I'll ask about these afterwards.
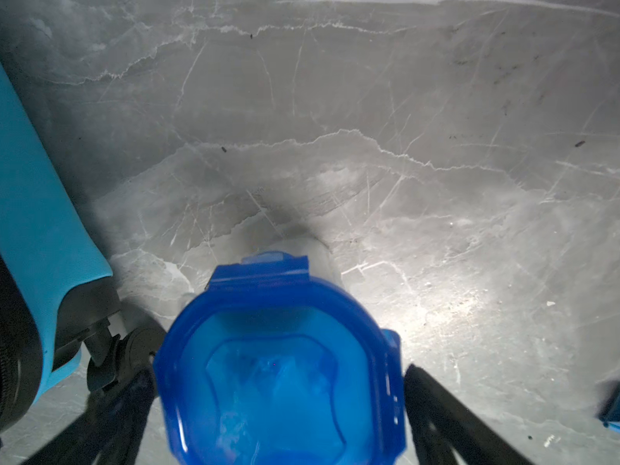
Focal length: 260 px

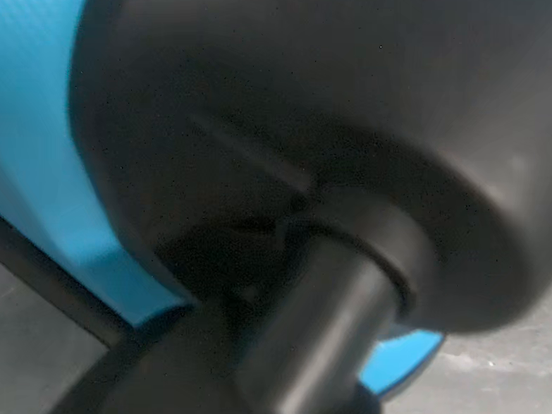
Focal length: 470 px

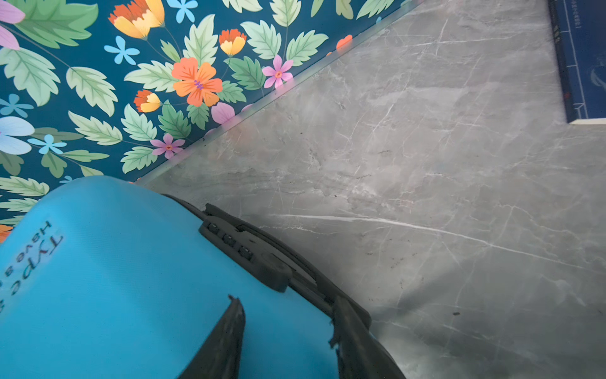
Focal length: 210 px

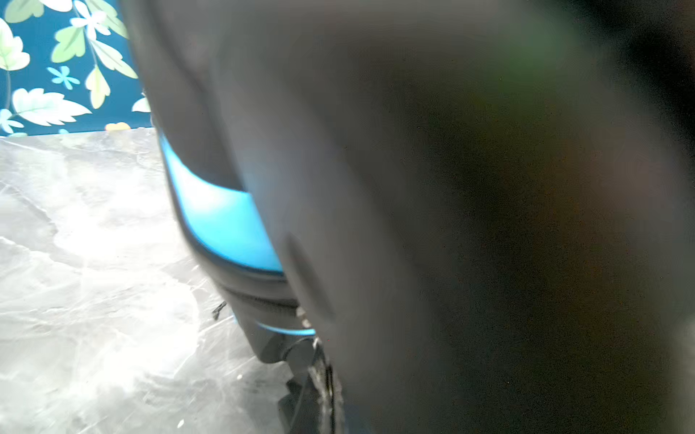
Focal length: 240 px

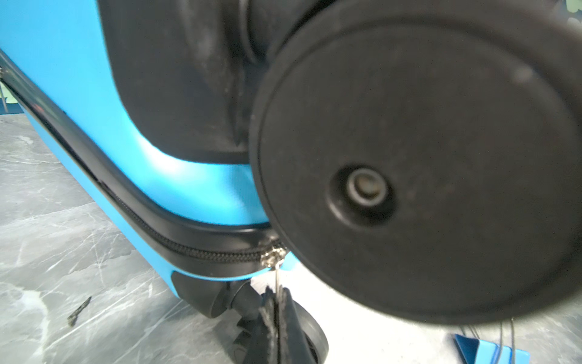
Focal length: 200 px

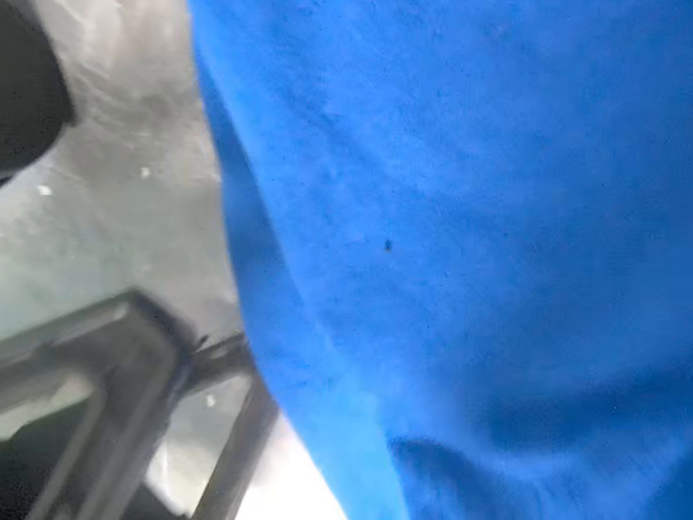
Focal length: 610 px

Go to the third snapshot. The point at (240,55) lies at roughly 33.0 cm from the camera.
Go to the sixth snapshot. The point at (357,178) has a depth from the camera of 12.2 cm.
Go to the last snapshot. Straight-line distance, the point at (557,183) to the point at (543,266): 1.3 cm.
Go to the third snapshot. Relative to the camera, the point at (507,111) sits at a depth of 26.7 cm.
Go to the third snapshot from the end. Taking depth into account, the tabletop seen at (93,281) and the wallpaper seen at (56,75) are 32.8 cm apart.
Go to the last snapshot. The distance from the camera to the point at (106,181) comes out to 24.8 cm.
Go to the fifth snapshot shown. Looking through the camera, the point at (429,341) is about 20.1 cm away.
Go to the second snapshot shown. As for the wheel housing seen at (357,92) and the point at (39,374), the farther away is the point at (39,374).
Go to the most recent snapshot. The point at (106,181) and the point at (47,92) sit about 3.0 cm from each other.
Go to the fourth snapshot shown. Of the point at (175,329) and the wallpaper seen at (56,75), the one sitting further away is the wallpaper seen at (56,75).
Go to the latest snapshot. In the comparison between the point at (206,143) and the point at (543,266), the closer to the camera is the point at (543,266).
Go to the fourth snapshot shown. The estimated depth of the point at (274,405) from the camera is 17.1 cm.
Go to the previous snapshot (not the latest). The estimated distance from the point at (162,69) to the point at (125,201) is 6.2 cm.
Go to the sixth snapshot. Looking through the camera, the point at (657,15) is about 9.2 cm away.
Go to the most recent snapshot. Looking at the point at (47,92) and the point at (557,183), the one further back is the point at (47,92).
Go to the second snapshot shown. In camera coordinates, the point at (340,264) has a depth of 5.9 cm.
